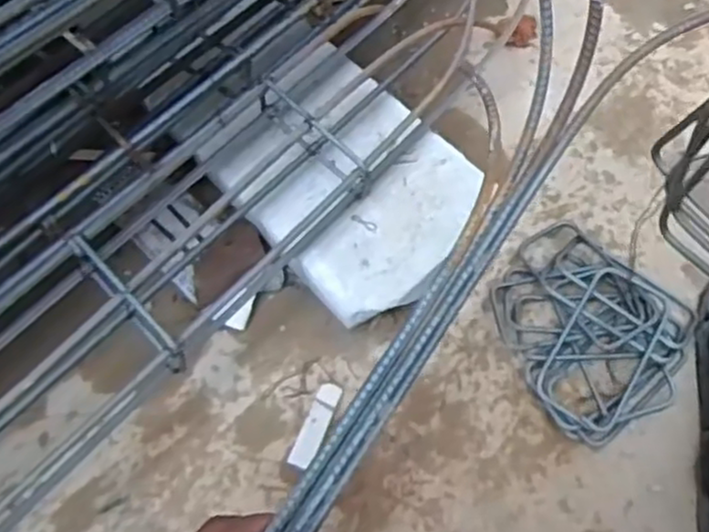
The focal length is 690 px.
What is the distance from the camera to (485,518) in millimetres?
652

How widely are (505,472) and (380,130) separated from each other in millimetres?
351

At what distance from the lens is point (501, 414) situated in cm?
68.3

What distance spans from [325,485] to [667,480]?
362 mm

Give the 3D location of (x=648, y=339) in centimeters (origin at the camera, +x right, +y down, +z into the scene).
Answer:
(28.3, 6.6, 66.0)

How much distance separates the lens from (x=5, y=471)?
716 millimetres

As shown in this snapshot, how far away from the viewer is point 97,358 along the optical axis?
2.368 feet

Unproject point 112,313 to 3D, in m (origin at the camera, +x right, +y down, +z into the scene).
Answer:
(-0.191, 0.032, 0.594)

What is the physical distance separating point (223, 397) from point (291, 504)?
10.88 inches

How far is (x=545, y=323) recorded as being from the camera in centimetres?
71.1

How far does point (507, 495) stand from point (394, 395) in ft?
0.86

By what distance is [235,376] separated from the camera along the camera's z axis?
28.26 inches

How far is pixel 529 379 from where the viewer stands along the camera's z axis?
673mm

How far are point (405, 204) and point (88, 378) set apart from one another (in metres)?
0.35

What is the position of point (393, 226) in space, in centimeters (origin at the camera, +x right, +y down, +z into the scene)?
(4.2, -4.3, 67.8)

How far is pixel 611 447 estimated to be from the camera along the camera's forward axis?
665 mm

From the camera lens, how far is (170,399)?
0.71 m

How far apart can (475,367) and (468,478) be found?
0.326 ft
